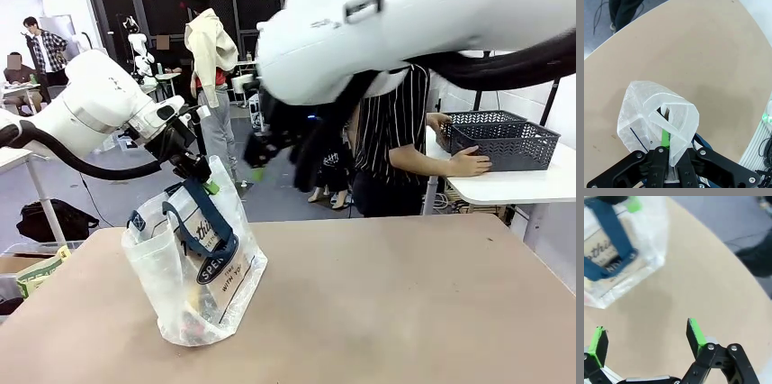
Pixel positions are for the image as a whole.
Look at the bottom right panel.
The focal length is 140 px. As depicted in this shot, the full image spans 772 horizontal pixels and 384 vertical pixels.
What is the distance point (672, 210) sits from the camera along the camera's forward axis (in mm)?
490

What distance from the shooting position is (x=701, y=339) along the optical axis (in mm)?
113

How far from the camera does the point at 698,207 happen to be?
148.3 cm

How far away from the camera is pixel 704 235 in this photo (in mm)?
500

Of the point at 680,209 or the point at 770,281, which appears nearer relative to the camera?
the point at 680,209

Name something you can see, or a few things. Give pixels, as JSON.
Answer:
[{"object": "bag", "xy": [599, 254]}]

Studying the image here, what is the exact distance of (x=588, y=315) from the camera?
0.420 m

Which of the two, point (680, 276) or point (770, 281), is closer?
point (680, 276)

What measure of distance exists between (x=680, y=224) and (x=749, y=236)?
1451 mm

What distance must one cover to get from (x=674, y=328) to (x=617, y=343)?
0.205 meters

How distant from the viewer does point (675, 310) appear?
0.466 metres

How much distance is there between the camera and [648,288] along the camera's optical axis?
1.502 feet

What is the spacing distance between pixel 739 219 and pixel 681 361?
1.766 m

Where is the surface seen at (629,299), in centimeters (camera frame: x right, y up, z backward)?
(-16.0, -3.1, -44.7)

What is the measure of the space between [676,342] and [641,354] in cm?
12.7

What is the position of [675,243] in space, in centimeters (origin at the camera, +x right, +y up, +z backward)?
(-0.6, 16.4, -48.3)

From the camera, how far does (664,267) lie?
18.51 inches
